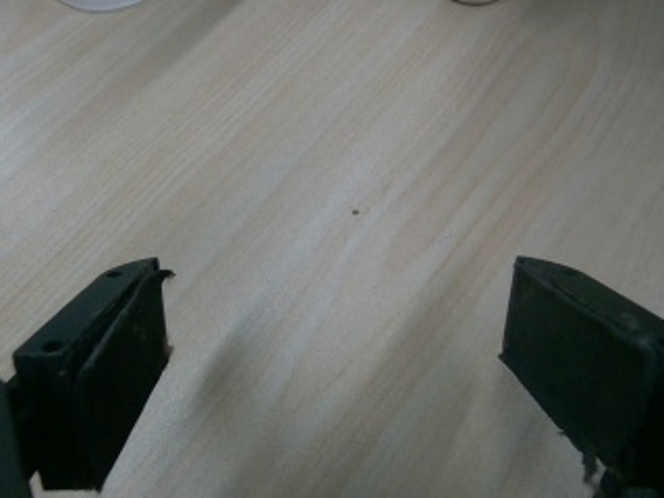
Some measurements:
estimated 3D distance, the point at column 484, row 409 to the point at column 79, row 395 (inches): 4
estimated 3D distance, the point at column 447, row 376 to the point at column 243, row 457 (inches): 2
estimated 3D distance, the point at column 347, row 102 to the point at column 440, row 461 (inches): 4
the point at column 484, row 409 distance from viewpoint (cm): 12
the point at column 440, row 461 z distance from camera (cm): 11
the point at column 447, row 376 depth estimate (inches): 5
